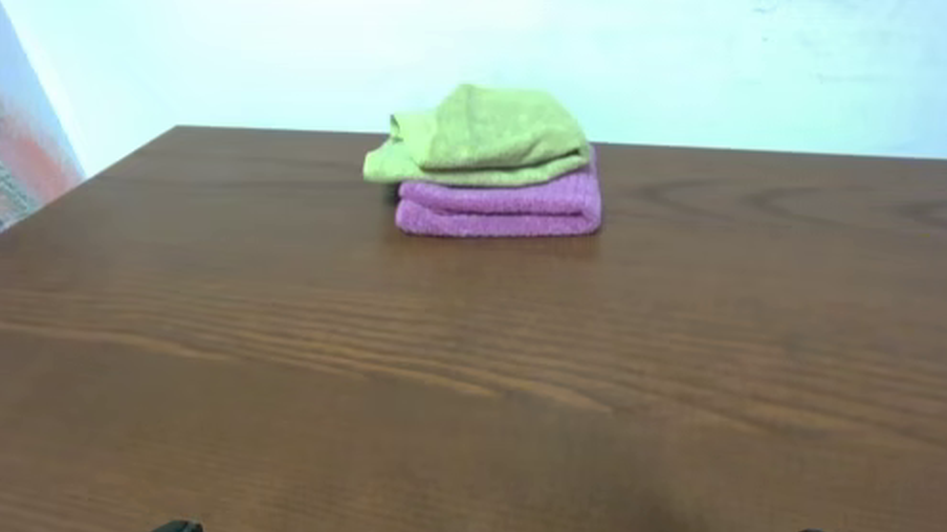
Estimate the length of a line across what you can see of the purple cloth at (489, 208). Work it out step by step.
True span ~ 14.8 cm
Endpoints: (396, 221), (599, 194)
Span in pixels = sqrt((599 - 396)**2 + (221 - 194)**2) = 205 px
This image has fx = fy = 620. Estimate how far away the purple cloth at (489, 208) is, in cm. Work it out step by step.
Depth = focal length * true span / span in pixels = 620 * 14.8 / 205 = 44.8 cm
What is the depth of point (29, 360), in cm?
37.8
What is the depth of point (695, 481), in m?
0.284
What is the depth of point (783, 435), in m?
0.301
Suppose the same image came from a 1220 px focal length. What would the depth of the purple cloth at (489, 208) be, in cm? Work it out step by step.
Depth = focal length * true span / span in pixels = 1220 * 14.8 / 205 = 88.1 cm
